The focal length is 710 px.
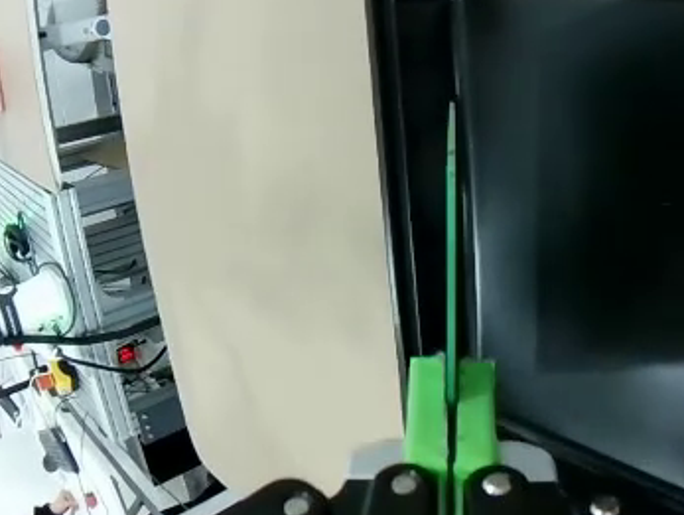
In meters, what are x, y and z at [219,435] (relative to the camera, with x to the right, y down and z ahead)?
(-0.096, 0.136, 0.528)

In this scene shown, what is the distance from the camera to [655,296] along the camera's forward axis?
19.5 cm

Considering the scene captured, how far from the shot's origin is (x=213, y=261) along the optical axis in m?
0.433

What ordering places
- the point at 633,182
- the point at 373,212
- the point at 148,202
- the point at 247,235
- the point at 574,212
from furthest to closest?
the point at 148,202 → the point at 247,235 → the point at 373,212 → the point at 574,212 → the point at 633,182

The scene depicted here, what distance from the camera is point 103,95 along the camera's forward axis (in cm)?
288.8

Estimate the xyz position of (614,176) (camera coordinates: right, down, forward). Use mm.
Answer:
(79, -23, 194)

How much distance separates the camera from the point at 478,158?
23.4cm

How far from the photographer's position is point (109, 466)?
1.601m

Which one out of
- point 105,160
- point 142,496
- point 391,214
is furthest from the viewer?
point 142,496

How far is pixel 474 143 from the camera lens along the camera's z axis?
9.21 inches

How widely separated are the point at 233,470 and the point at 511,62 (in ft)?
1.379

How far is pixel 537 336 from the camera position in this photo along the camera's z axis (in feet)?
0.781

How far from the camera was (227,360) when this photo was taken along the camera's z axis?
464mm

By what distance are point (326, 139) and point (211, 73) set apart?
103 millimetres

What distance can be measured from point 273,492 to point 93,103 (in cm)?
305.6

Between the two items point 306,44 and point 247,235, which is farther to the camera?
point 247,235

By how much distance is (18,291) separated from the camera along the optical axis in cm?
144.5

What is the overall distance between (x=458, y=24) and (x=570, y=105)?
49mm

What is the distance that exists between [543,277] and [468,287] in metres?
0.033

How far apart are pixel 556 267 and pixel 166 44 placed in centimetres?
28.5

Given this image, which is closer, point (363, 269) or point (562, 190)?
point (562, 190)

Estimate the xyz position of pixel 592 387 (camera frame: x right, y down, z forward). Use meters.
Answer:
(0.083, 0.045, 0.225)

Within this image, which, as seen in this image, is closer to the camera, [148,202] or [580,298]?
[580,298]
